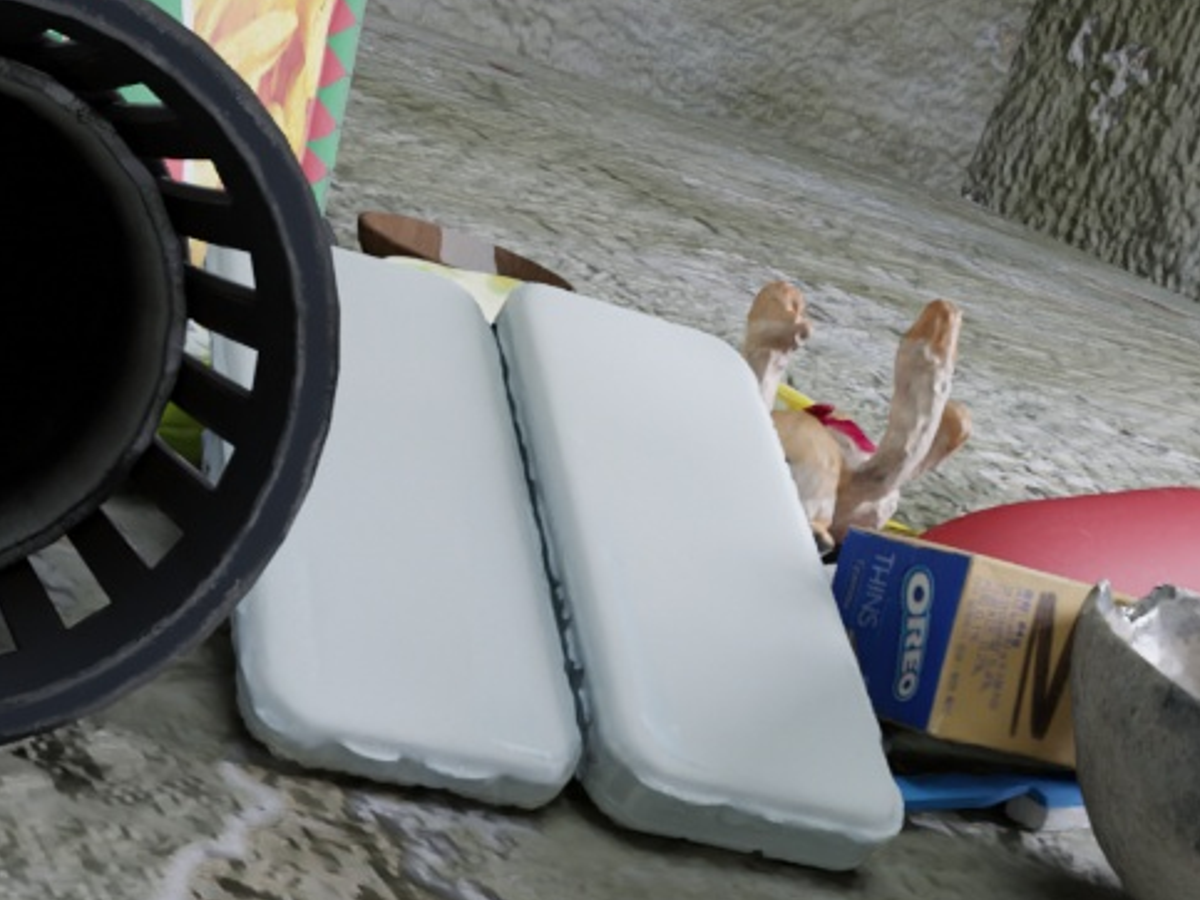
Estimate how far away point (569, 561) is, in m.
0.614
